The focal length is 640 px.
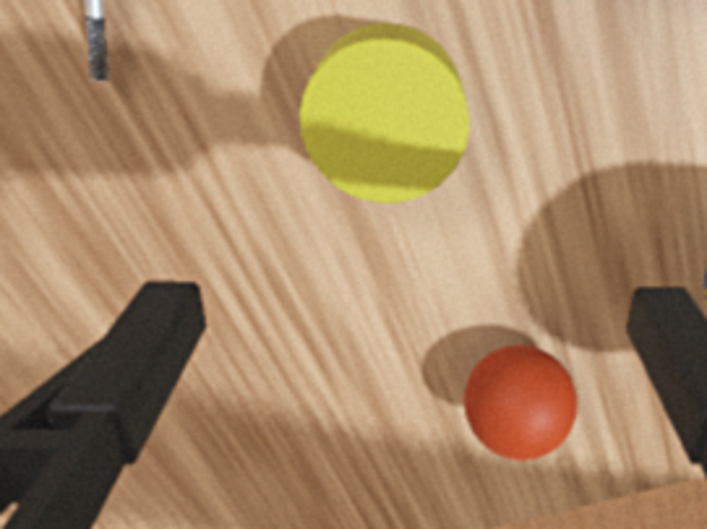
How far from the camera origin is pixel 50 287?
9.29 inches

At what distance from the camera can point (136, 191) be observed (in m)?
0.214

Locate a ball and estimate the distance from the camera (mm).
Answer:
[520,402], 200 mm

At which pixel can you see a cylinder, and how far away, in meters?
[384,113], 0.169 meters

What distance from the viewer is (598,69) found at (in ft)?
0.588

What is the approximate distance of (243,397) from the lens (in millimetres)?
255

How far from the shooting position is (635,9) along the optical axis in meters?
0.170

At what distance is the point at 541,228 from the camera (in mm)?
207
